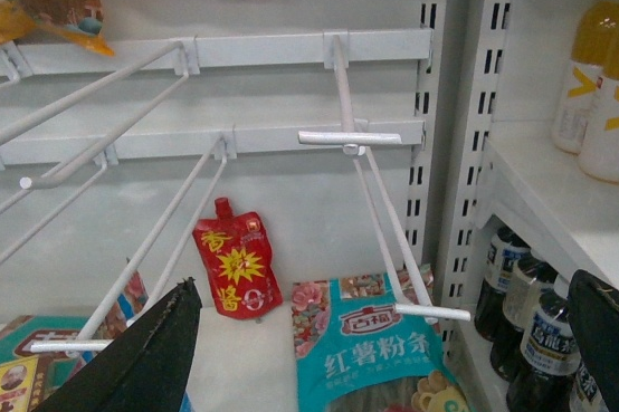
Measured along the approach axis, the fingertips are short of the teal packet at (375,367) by 253 millimetres.
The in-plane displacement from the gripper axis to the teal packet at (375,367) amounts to 32 millimetres right and 335 millimetres down.
